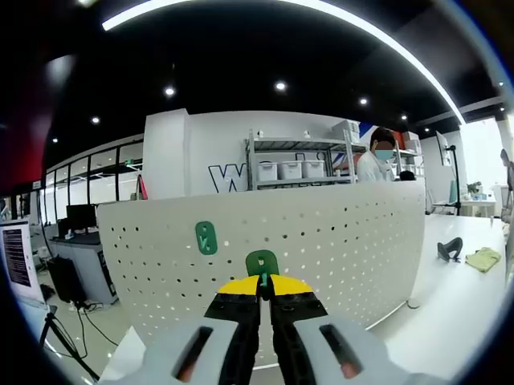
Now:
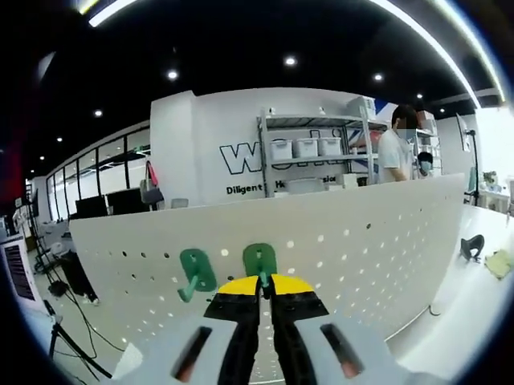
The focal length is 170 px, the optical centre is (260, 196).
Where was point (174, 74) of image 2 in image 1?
[171, 91]
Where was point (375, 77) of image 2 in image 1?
[361, 101]
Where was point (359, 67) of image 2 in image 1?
[345, 91]
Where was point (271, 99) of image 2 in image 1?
[260, 122]
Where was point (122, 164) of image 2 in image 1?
[112, 176]
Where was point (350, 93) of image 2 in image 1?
[336, 117]
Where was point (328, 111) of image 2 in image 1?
[314, 134]
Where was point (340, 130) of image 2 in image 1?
[325, 153]
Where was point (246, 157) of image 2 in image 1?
[234, 178]
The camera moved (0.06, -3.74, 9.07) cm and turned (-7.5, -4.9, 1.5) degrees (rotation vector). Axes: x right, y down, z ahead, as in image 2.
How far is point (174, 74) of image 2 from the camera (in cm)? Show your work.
Same point in image 1: (171, 91)
Lens distortion: too large to triangulate
Depth by eye ≈ 157.3 cm
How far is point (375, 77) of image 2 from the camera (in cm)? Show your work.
Same point in image 1: (361, 101)
Lens distortion: too large to triangulate
Depth by eye ≈ 201.0 cm
